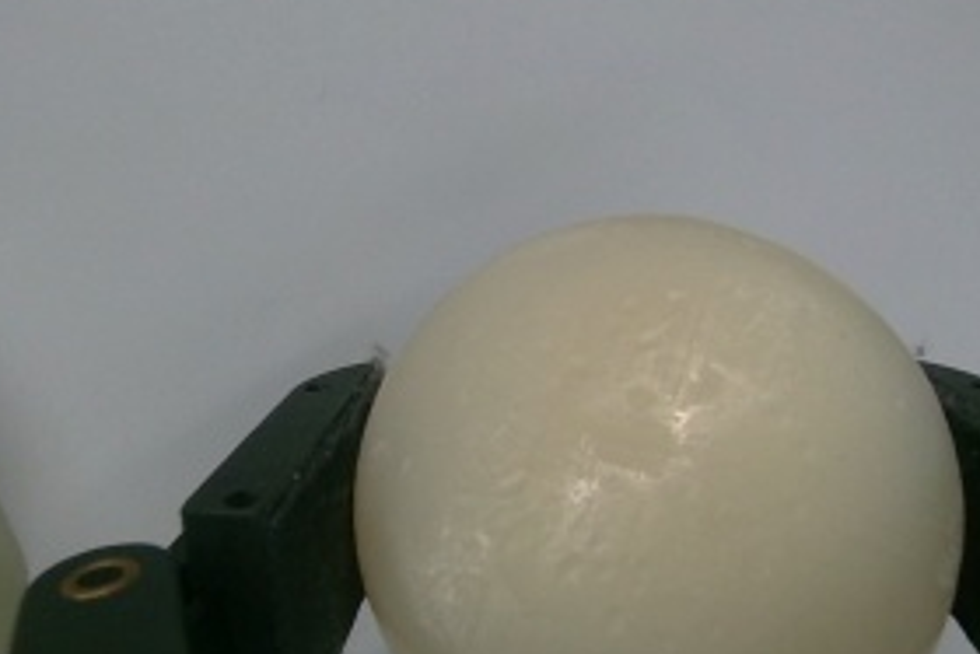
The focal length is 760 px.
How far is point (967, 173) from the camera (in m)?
0.203
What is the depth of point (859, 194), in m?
0.200
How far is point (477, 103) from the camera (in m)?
0.215
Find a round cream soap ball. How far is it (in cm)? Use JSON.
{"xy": [659, 494], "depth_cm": 7.0}
